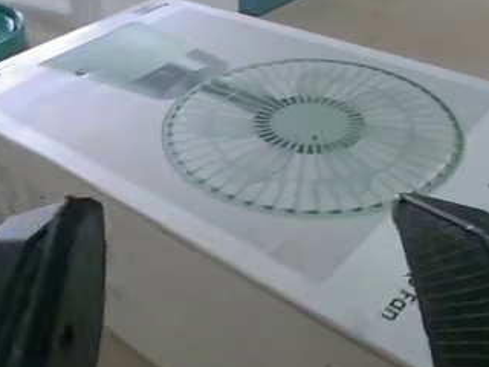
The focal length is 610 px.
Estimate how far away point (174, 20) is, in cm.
30.6
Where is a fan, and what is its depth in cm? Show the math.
Position in the image: (294, 136)
Edge pixels: (164, 138), (462, 138)
Apparent size = 462 - 164 = 298 px
Physical size ~ 10.4 cm
Distance from the camera = focal length * physical size / apparent size = 610 * 10.4 / 298 = 21.3 cm
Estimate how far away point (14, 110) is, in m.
0.239
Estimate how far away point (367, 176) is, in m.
0.193
